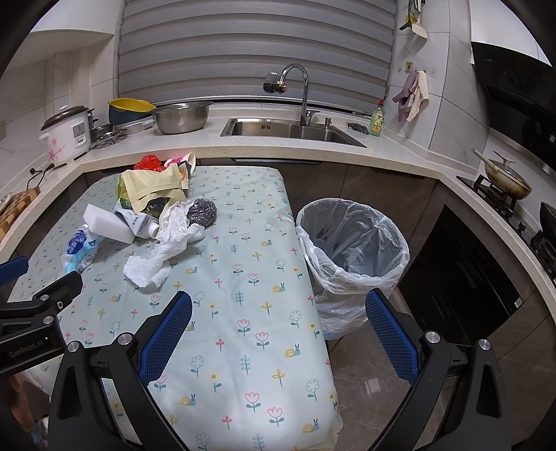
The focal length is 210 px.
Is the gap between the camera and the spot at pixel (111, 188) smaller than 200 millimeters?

No.

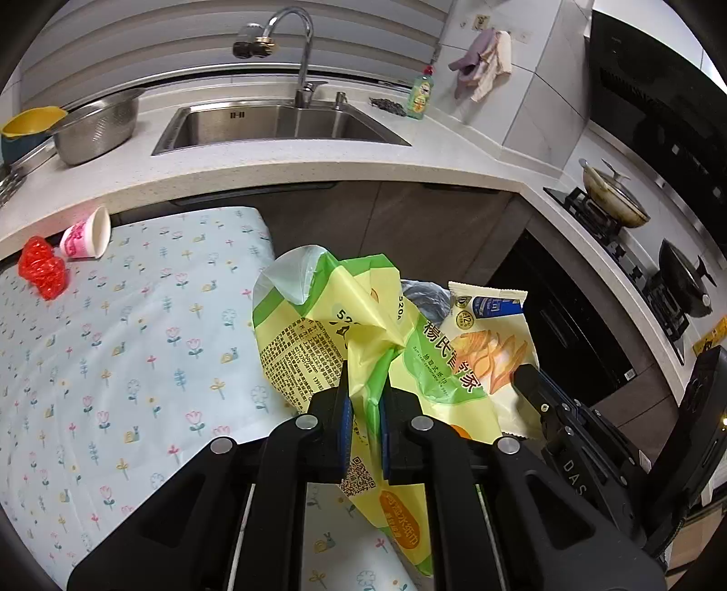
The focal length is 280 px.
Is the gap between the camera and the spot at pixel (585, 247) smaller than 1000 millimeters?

Yes.

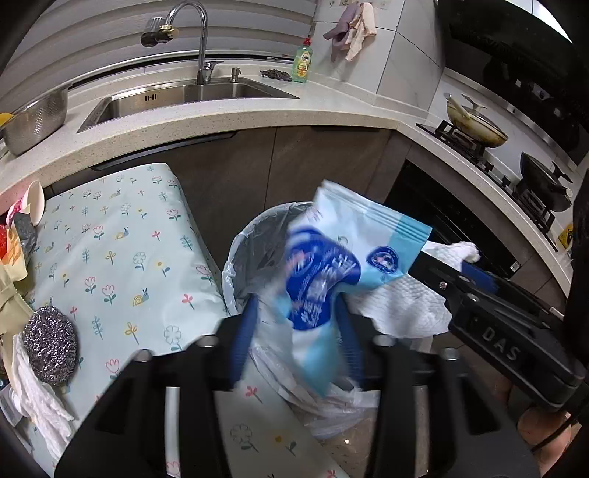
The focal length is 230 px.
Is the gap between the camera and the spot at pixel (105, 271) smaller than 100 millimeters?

No.

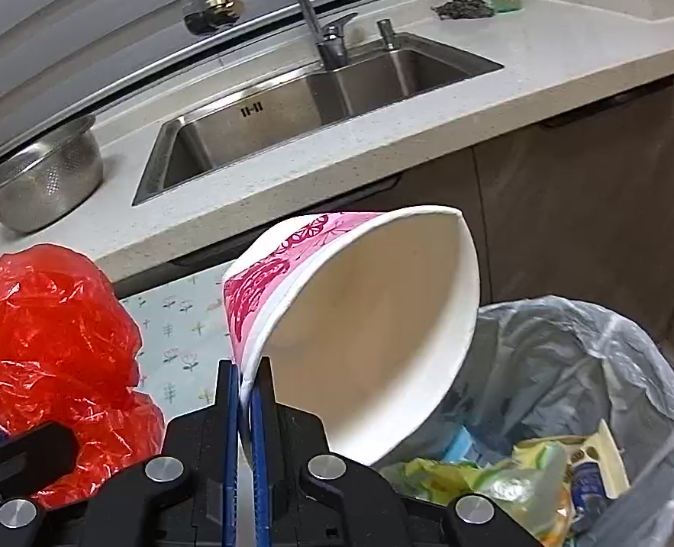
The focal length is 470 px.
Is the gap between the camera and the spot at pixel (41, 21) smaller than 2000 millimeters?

Yes.

